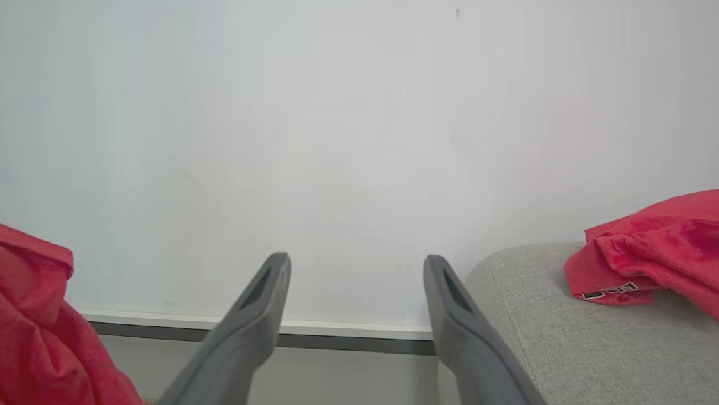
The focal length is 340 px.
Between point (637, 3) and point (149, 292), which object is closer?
point (637, 3)

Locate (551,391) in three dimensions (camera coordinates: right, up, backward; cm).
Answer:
(14.6, -14.2, -23.7)

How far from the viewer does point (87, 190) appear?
1.961 ft

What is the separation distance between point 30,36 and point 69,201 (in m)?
0.27

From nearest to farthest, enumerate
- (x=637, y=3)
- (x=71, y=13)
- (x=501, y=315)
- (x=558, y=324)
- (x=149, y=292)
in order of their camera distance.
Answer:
(x=558, y=324), (x=501, y=315), (x=637, y=3), (x=71, y=13), (x=149, y=292)

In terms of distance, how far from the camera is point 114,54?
504 millimetres

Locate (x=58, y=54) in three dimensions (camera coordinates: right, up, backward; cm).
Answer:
(-45.3, 22.3, -51.1)

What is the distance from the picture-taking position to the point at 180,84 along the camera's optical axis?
513mm

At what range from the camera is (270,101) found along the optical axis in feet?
1.68

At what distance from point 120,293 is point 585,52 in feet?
3.02

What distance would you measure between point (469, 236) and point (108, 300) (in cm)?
75.8

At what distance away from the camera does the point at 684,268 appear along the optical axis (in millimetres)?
239

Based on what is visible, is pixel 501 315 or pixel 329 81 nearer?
pixel 501 315

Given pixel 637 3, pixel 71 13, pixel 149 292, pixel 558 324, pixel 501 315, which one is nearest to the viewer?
pixel 558 324

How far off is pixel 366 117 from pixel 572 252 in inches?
12.70

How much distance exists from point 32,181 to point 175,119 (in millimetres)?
331

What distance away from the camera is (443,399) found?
0.43 meters

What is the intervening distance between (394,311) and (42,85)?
702 mm

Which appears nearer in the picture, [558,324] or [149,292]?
[558,324]

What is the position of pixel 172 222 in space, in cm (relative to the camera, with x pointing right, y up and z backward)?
(-34.0, -3.6, -60.8)

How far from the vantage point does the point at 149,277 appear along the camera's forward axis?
2.173ft

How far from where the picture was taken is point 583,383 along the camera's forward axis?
0.757ft

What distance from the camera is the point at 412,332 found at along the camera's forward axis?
2.132 feet
